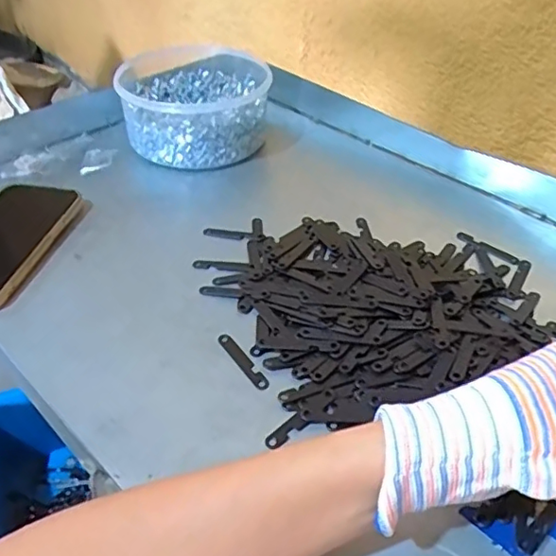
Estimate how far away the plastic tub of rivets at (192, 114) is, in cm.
60.4
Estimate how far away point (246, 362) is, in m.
0.366
